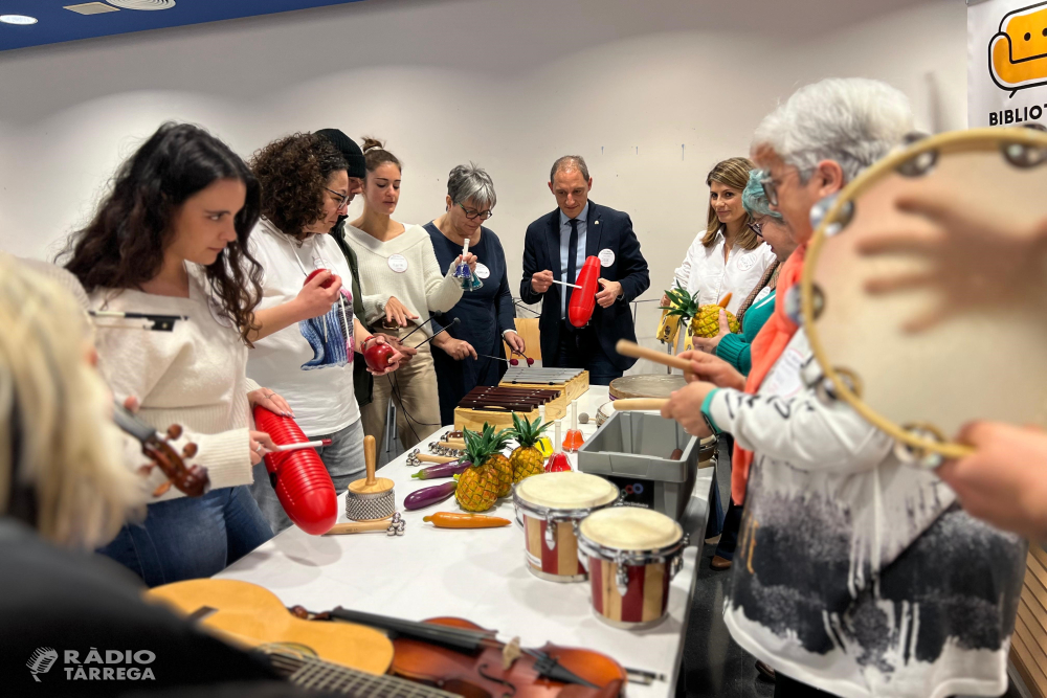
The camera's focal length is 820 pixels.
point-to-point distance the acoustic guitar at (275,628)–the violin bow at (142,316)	2 feet.
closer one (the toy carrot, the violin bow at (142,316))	The violin bow.
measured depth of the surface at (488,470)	6 feet.
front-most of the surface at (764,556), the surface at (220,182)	The surface at (764,556).
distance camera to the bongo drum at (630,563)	4 feet.
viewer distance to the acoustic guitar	4 feet.
